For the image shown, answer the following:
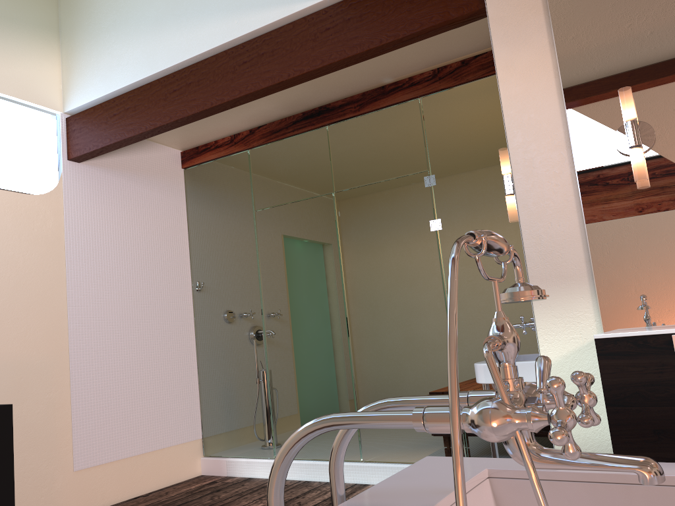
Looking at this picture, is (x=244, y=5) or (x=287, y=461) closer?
(x=287, y=461)

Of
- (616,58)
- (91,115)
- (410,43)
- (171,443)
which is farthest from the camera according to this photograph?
(171,443)

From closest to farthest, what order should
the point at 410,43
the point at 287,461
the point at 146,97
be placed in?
1. the point at 287,461
2. the point at 410,43
3. the point at 146,97

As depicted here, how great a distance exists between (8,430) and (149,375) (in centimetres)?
198

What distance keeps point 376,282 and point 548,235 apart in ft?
5.35

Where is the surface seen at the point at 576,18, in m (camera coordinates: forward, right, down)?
(2.21, 0.90, -0.98)

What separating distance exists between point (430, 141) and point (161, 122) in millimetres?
1605

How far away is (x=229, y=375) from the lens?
14.1ft

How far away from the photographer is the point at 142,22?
138 inches

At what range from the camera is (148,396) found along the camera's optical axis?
403cm

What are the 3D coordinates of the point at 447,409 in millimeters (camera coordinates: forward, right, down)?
(660, 124, 150)

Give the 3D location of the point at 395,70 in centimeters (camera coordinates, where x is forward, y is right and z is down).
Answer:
(363, 36, -128)

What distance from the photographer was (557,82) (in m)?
2.23

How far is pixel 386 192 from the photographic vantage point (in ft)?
12.2

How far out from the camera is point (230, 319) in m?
4.31

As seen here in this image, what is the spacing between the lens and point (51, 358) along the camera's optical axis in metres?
3.47

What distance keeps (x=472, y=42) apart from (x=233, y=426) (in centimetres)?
302

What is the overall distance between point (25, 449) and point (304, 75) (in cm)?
255

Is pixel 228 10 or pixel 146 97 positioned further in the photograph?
pixel 146 97

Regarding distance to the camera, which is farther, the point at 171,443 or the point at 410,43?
the point at 171,443

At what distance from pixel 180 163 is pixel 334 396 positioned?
2.26 metres

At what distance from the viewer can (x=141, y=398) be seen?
3980mm

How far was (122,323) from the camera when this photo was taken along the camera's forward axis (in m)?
3.93
